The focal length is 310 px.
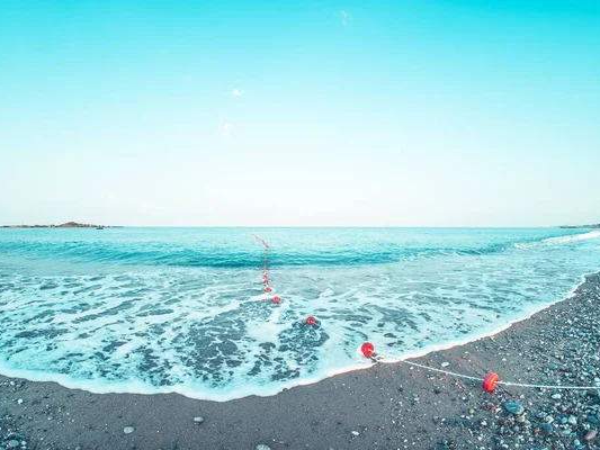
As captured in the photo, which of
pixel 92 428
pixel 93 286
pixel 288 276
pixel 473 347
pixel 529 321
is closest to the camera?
pixel 92 428

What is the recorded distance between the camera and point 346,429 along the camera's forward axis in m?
4.22

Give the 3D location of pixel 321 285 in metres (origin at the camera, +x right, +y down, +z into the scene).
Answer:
(1.02, 2.96, 15.16)

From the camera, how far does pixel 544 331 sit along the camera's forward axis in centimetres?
784

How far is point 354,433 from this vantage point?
13.5ft

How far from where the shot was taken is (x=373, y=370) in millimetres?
5927

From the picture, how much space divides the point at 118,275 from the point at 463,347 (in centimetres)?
1781

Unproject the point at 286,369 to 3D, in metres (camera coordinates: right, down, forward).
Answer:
(-0.27, 2.82, 6.03)

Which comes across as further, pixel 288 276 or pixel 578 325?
pixel 288 276

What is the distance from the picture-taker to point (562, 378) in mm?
5351

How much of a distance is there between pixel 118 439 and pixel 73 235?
80823mm

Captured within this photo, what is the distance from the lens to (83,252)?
28973mm

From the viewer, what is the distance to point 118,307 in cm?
1073

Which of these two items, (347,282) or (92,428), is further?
(347,282)

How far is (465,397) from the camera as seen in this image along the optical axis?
4.94 metres

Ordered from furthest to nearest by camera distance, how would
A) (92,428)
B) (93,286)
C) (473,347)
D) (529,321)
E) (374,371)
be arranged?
(93,286) > (529,321) > (473,347) > (374,371) > (92,428)

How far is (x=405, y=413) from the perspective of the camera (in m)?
4.58

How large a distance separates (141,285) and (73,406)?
11010mm

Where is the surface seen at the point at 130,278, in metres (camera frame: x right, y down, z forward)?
(-9.26, 2.94, 16.76)

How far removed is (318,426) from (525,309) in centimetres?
889

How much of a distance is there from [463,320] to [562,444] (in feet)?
17.5

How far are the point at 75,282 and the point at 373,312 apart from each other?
1433 centimetres

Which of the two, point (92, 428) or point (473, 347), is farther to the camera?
point (473, 347)
